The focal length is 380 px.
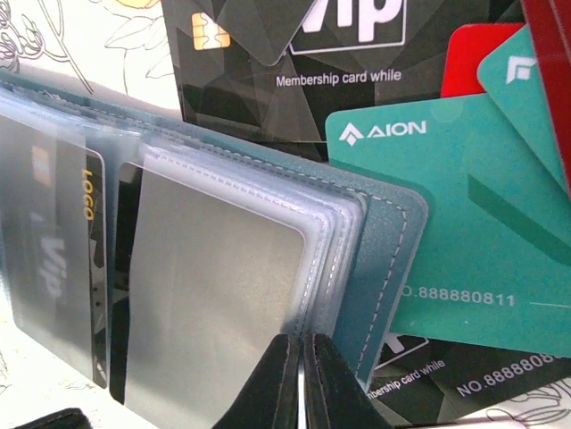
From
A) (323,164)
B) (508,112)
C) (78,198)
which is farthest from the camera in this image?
(78,198)

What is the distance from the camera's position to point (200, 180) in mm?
92

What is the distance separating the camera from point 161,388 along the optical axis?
0.390 feet

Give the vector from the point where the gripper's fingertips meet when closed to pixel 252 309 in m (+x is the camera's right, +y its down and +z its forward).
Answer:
(-0.014, -0.011, 0.001)

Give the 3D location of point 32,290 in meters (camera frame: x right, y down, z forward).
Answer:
(-0.091, 0.027, 0.139)

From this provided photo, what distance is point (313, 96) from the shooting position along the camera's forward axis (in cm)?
8.7

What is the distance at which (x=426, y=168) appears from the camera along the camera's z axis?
7.8cm

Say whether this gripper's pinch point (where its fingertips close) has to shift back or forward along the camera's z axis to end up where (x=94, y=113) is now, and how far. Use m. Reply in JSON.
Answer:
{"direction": "forward", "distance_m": 0.018}

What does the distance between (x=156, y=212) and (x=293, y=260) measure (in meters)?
0.039

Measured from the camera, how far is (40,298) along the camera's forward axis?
137 mm

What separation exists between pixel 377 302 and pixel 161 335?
6.4 cm

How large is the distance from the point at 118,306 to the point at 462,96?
4.25 inches

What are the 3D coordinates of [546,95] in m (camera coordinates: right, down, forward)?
(0.045, -0.021, 0.064)

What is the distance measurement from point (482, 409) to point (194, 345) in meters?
0.076

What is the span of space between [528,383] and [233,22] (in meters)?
0.107

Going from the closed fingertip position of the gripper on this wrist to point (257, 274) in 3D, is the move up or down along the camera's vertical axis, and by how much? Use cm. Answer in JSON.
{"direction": "up", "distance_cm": 2.0}

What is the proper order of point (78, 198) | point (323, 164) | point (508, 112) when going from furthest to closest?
point (78, 198) > point (323, 164) > point (508, 112)

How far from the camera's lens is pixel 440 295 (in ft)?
0.277

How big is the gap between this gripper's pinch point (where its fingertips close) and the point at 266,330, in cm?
1.2

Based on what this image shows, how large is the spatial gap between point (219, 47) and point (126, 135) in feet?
0.107

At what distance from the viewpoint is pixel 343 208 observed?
0.082m

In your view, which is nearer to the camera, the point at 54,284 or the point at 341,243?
the point at 341,243

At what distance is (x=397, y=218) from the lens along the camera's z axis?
82 millimetres

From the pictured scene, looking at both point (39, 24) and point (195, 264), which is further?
point (39, 24)

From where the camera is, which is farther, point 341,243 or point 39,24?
point 39,24

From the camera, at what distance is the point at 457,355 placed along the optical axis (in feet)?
0.290

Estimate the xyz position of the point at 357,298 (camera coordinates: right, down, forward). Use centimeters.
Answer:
(1.7, 2.0, 8.9)
